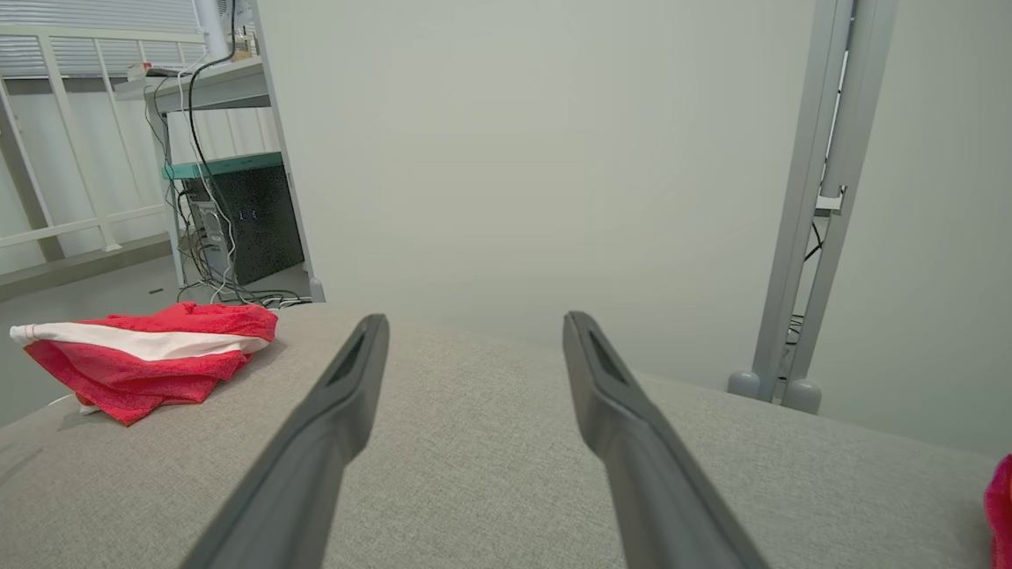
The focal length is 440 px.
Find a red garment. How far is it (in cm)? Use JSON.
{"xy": [136, 363], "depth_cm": 37.1}
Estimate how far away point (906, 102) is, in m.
0.437
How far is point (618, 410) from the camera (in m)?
0.076
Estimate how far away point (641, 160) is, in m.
0.600
